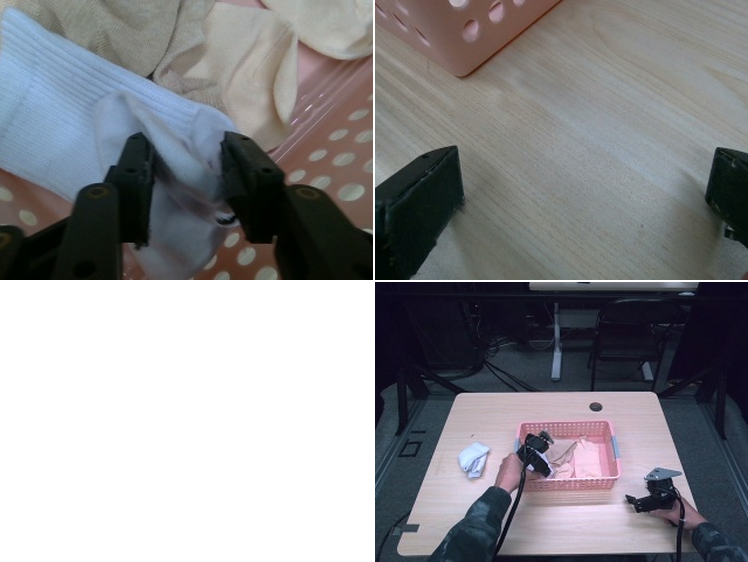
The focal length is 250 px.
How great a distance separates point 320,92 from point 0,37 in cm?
17.4

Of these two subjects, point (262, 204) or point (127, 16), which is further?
point (127, 16)

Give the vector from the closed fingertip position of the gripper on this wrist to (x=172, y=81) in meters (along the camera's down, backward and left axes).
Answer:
(-0.036, -0.008, 0.007)

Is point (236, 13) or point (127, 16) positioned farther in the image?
point (236, 13)

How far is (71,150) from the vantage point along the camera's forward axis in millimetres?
112

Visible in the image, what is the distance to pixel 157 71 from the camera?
116 mm

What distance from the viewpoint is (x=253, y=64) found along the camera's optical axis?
0.141 metres

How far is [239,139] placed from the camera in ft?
0.303

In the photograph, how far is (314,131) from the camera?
5.97 inches

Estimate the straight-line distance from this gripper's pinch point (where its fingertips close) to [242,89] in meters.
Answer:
0.054

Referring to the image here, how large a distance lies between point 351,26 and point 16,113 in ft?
0.594

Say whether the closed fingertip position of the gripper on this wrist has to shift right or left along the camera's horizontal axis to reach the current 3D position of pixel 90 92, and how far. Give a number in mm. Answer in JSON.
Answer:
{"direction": "left", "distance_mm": 40}

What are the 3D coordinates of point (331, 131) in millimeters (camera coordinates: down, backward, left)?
(-5, -143, -79)

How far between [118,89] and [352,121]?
0.120 metres

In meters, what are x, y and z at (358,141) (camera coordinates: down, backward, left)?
(0.001, -0.122, -0.078)

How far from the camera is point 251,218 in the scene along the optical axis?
7.6 centimetres

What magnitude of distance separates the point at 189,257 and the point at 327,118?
11.5 cm

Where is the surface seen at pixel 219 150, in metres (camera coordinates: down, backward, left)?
(0.004, -0.099, -0.013)

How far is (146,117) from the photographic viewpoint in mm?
90

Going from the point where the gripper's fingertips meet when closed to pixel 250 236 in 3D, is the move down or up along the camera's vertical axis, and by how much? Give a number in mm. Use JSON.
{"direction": "down", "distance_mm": 21}

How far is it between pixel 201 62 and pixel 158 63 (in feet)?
0.092

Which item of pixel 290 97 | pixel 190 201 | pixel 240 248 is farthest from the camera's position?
pixel 290 97

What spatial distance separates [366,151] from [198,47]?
0.290 feet

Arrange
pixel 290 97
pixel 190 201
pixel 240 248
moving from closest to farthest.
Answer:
pixel 190 201, pixel 240 248, pixel 290 97

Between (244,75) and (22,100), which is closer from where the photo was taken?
(22,100)

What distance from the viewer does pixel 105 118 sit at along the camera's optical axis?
9.2 cm

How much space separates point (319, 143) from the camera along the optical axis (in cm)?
14.3
